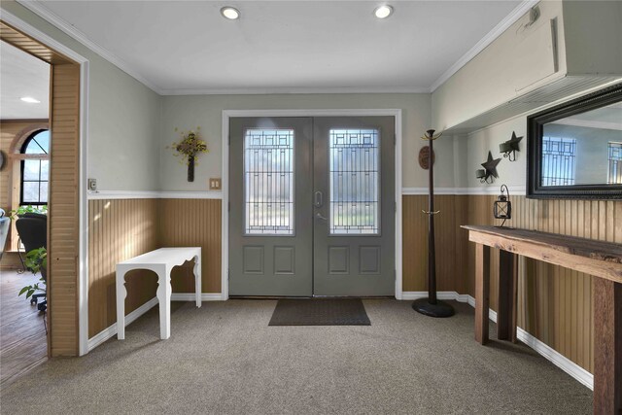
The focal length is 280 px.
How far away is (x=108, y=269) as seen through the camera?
2.44m

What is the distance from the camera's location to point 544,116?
6.69ft

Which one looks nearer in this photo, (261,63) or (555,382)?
(555,382)

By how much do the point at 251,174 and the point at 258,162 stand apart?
0.16 metres

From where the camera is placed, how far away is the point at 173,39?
7.30ft

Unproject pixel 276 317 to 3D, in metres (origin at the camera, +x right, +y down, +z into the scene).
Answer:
(-0.35, 1.11, 2.79)

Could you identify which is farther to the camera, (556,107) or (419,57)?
(419,57)

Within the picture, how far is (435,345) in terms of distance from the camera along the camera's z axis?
89.0 inches

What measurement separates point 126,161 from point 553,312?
3.87 metres

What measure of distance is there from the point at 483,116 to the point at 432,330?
1938mm

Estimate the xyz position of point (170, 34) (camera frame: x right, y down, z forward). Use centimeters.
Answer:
(-110, -135, 216)

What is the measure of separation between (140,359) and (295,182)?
2.15m

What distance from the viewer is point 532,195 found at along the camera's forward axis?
2168mm

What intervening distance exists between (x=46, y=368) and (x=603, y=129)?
13.1 ft

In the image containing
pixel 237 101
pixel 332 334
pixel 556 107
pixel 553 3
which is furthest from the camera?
pixel 237 101

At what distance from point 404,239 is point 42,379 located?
3.30m

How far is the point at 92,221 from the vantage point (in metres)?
2.27

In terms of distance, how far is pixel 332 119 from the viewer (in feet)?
10.6

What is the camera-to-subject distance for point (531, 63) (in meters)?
1.76

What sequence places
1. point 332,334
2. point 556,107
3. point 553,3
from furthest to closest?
1. point 332,334
2. point 556,107
3. point 553,3

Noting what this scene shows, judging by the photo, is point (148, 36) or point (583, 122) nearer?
point (583, 122)

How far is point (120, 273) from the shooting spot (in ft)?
7.68

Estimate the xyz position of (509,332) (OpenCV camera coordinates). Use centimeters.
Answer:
(169, 107, 235)
